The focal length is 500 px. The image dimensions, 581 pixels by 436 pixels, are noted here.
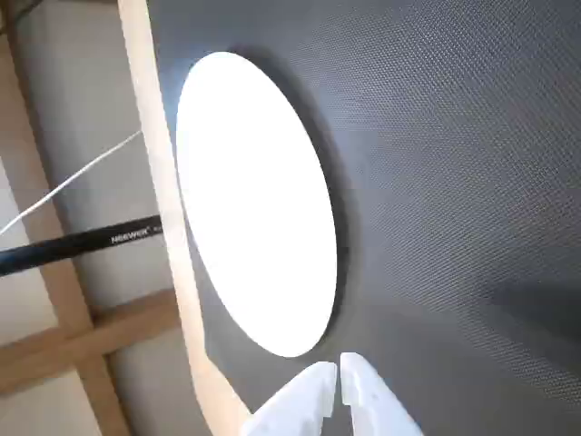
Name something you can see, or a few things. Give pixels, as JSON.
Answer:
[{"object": "plate", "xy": [255, 209]}]

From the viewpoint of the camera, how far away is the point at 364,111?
0.511 feet

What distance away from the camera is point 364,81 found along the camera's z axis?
0.496 ft
